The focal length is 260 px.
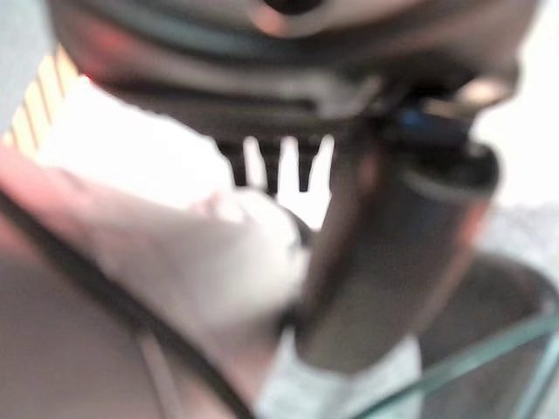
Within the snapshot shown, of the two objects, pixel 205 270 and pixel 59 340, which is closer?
pixel 59 340

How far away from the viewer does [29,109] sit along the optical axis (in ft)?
1.40

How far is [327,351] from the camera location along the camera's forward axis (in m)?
0.09

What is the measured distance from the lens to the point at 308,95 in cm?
4.8

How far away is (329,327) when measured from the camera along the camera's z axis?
79 millimetres

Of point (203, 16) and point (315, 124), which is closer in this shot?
point (203, 16)

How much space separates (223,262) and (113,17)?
0.249 ft

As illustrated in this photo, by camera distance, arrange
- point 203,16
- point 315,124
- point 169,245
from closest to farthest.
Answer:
point 203,16, point 315,124, point 169,245

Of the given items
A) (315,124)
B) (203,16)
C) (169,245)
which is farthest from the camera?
(169,245)

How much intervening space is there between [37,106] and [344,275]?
1.957 feet

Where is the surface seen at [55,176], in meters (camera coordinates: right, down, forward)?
(-0.075, -0.013, 0.083)

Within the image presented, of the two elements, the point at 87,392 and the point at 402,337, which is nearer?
the point at 87,392

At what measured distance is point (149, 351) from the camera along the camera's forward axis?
0.195 feet

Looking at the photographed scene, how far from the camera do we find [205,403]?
2.54 inches

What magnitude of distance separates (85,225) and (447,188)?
8.9cm

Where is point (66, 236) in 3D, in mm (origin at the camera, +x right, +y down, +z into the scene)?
(-58, 4, 68)

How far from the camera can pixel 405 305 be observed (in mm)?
62

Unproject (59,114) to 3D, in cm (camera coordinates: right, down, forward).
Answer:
(-38.1, -17.1, 43.0)

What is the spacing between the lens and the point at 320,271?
72 mm

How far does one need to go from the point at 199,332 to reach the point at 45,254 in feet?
0.14

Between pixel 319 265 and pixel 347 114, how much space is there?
0.04 metres

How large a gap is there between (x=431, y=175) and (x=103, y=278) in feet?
0.25

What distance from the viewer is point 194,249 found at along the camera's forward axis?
3.65 inches
